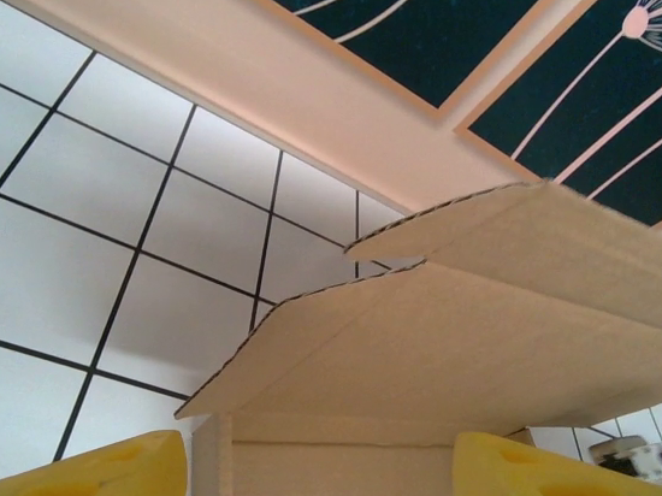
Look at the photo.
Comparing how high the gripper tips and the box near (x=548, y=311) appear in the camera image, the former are lower.
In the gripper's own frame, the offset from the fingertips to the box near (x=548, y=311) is 9.7 cm right, 2.8 cm down and 10.5 cm forward.
